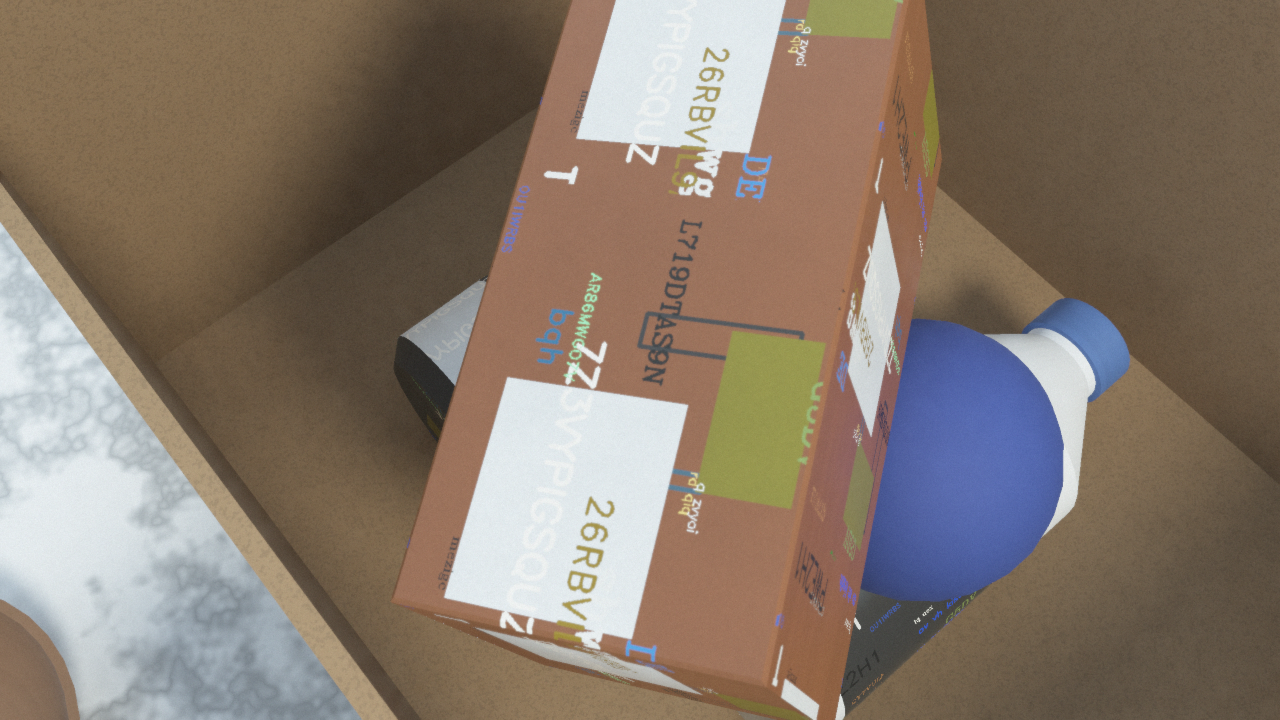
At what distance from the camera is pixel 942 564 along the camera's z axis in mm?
275

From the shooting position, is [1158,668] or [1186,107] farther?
[1158,668]

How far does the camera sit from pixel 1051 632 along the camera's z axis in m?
0.383

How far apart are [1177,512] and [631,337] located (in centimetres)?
26.0

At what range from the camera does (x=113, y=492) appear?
411mm

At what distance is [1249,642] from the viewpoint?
0.381m

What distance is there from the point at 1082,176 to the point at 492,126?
205 millimetres

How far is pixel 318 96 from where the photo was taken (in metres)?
0.389

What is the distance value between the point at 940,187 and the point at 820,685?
10.45 inches

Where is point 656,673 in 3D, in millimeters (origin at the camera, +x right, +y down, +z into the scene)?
(3, 53, 213)

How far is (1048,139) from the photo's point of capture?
0.391 metres

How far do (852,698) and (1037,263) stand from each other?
0.179 m

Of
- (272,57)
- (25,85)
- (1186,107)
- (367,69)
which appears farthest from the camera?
(367,69)

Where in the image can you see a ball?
(962, 468)

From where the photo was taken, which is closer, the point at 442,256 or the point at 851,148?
the point at 851,148

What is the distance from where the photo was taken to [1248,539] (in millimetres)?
395

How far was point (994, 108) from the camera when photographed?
403mm

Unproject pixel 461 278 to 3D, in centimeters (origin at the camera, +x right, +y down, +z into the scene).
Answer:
(-6.2, -2.8, 44.1)
